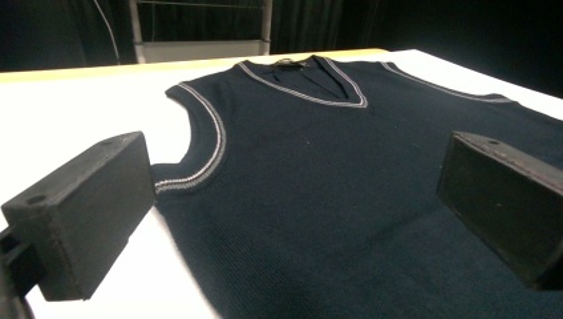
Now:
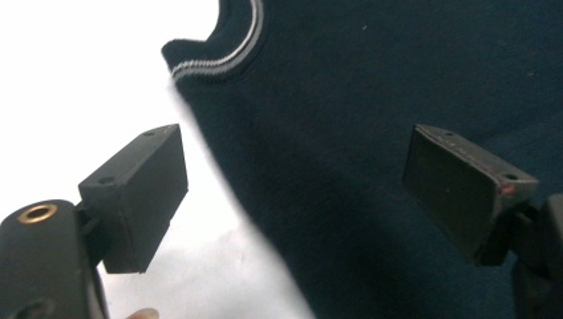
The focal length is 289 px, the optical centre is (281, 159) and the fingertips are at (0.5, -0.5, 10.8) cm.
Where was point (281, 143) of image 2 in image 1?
[240, 240]
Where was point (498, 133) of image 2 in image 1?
[420, 216]
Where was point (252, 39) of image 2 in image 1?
[217, 158]
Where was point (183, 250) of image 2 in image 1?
out of view
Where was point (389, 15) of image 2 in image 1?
[325, 128]
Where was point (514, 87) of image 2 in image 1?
[430, 177]
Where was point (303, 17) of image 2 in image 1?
[258, 138]
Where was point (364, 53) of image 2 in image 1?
[308, 159]
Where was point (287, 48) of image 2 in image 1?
[245, 162]
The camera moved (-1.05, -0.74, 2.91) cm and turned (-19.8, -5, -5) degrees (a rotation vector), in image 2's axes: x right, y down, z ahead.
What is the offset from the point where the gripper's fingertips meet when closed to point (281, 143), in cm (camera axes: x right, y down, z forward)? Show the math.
Same point in image 1: (240, 240)
Lens distortion: small
With the camera's turn undone = (240, 240) rotated by (19.8, 5, 5) degrees = (264, 135)
Parallax in x = 264 - 281 = -17 px
Pixels from centre = 264 - 281 = -17 px
Depth = (focal length * move right - pixels from centre * move ahead) / parallax = (289 * (-1.05) - (-17) * 2.91) / (-17) = (-303.45 - (-49.47)) / (-17) = -253.98 / (-17) = 14.9 cm
Right of the camera = (x - centre x) * depth / focal length = (281 - 281) * 14.9 / 289 = 0.0 cm
Down from the camera = (y - centre y) * depth / focal length = (143 - 159) * 14.9 / 289 = -0.8 cm
Offset = (right, down, depth) - fingertips = (0.0, -0.8, 14.9) - (0.5, -0.5, 10.8) = (-0.5, -0.3, 4.1) cm
Between the fingers? no
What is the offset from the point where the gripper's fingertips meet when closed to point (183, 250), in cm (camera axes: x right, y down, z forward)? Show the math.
Same point in image 1: out of view, so can't triangulate
Depth: about 11.6 cm
Right of the camera = (x - centre x) * depth / focal length = (183 - 281) * 11.6 / 289 = -3.9 cm
Down from the camera = (y - centre y) * depth / focal length = (250 - 159) * 11.6 / 289 = 3.7 cm
Offset = (right, down, depth) - fingertips = (-3.9, 3.7, 11.6) - (0.5, -0.5, 10.8) = (-4.4, 4.2, 0.8) cm
Between the fingers? no
